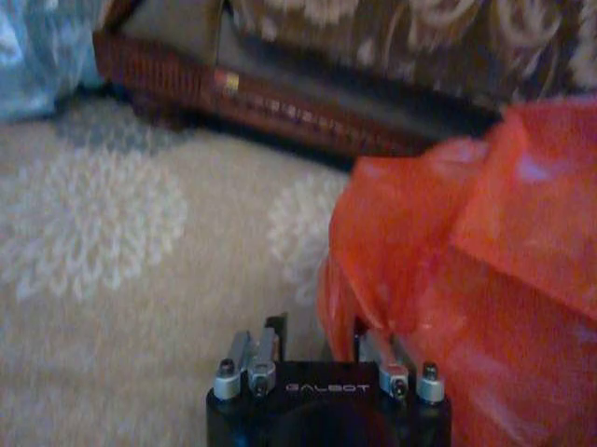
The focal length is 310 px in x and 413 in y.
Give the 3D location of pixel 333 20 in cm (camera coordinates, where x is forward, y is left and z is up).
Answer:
(56.1, -5.6, 28.6)

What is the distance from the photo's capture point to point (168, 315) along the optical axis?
0.474 metres

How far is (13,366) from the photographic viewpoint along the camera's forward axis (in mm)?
377

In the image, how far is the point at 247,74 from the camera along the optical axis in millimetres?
697

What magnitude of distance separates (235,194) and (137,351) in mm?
337

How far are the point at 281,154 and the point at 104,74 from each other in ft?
1.445

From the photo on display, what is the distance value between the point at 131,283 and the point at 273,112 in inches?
16.38

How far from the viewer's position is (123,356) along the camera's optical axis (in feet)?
1.372

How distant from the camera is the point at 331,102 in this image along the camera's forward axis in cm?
72.3

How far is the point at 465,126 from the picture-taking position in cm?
73.4

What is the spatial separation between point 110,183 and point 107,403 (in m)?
0.363

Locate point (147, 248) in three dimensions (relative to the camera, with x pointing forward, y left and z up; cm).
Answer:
(54.2, 27.8, -2.9)

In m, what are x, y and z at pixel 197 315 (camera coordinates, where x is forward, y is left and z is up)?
(0.486, 0.169, -0.106)

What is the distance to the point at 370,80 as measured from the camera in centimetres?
69.4

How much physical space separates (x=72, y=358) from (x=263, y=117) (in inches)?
20.12

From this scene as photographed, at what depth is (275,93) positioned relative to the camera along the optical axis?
28.00 inches

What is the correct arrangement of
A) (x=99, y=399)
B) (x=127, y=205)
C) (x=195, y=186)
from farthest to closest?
(x=195, y=186) > (x=127, y=205) > (x=99, y=399)

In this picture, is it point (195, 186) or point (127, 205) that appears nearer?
point (127, 205)

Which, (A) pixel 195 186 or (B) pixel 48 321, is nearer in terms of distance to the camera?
(B) pixel 48 321

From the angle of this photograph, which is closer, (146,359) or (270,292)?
(146,359)

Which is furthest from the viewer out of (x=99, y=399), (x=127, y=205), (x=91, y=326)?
(x=127, y=205)

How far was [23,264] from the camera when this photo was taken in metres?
0.461

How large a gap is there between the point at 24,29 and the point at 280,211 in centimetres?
58.0
